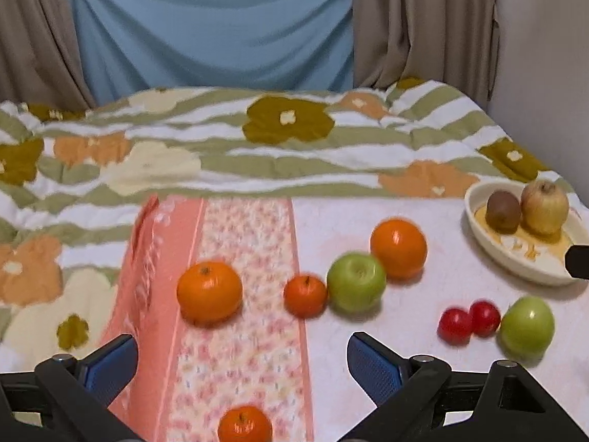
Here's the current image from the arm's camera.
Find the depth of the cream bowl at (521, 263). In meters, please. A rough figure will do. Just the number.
0.32
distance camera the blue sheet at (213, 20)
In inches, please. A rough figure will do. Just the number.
54
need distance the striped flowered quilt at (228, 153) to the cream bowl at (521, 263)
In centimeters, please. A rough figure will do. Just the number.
78
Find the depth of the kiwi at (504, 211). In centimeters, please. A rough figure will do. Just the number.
39
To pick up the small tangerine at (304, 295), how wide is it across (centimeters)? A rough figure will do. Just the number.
4
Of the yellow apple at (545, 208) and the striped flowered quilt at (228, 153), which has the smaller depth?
yellow apple
